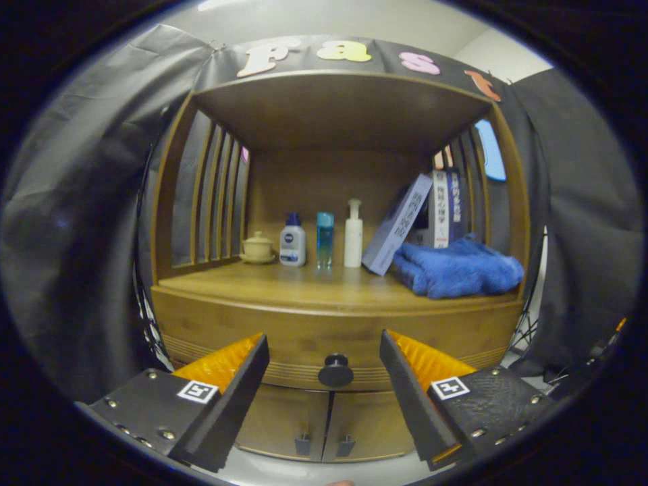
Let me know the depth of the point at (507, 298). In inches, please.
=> 8.8 inches, roughly.
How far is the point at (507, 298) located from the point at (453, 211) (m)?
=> That's roughly 0.245 metres.
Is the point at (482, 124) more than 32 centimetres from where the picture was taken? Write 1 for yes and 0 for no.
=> 1
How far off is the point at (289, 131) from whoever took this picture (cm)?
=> It's roughly 47.6 centimetres from the lens.
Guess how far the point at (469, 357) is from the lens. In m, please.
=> It's 0.216 metres away.
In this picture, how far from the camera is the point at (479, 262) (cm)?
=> Its depth is about 23.6 centimetres.
